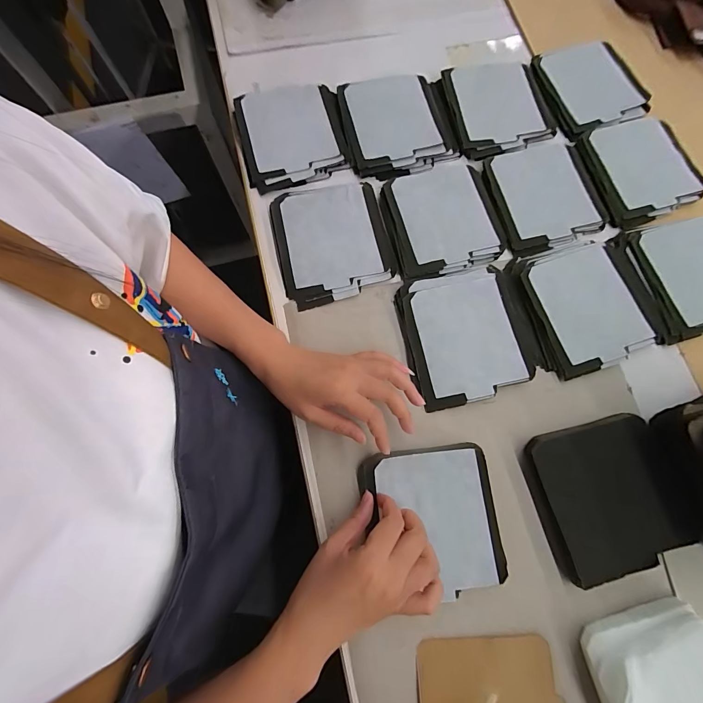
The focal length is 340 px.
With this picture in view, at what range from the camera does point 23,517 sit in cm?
16.3

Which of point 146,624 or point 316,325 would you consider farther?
point 316,325

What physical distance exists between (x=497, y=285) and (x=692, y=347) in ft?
0.771

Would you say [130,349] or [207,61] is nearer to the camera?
[130,349]

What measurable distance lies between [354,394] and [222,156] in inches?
25.23

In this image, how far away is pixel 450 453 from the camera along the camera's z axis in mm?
362

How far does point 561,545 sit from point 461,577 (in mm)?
108

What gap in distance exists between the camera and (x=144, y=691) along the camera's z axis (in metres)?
0.210

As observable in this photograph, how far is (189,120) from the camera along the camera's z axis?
0.633m

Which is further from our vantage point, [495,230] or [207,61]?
[207,61]

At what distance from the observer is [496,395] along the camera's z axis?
387mm

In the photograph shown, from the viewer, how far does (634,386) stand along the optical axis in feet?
1.264

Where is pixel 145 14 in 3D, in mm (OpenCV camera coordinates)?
(-642, -1049, 1072)

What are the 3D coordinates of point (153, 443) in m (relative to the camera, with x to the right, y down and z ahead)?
(-0.127, 0.059, 0.222)

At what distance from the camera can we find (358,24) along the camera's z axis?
1.719ft

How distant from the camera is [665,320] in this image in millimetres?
399

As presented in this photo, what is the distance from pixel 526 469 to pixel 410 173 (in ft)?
1.274

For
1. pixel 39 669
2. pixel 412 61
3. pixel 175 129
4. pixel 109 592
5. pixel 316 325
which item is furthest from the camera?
pixel 175 129

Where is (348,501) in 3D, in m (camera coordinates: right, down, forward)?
(-0.003, 0.155, 0.356)

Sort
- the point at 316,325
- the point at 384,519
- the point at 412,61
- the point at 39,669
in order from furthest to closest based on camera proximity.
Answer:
1. the point at 412,61
2. the point at 316,325
3. the point at 384,519
4. the point at 39,669

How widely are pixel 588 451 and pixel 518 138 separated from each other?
40.7 cm

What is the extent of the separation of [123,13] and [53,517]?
1568 mm

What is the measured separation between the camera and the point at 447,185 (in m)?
0.447
